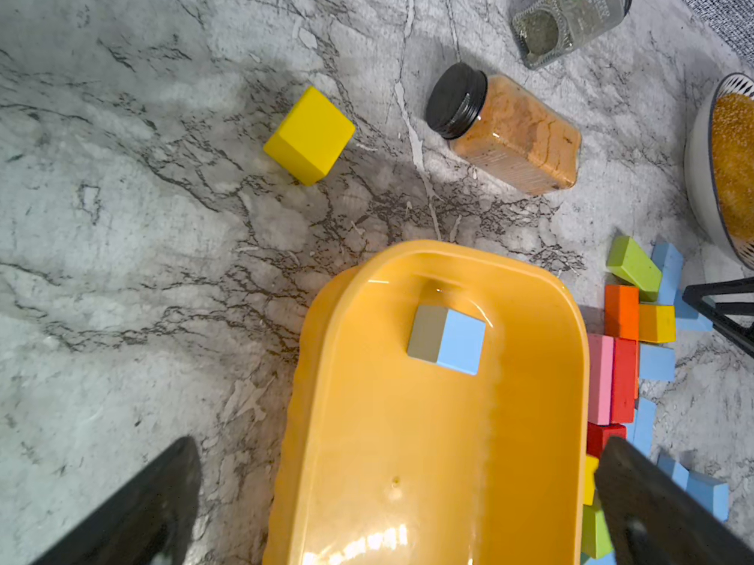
Prompt: Pulled directly away from the camera, would the black lid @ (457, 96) lead the way ahead of the yellow wooden cube @ (589, 484)?
Response: Yes.

Prompt: Would a gripper entering from the right border of the photo reach the yellow wooden cube @ (589, 484) sooner than one entering from the left border?
Response: Yes.

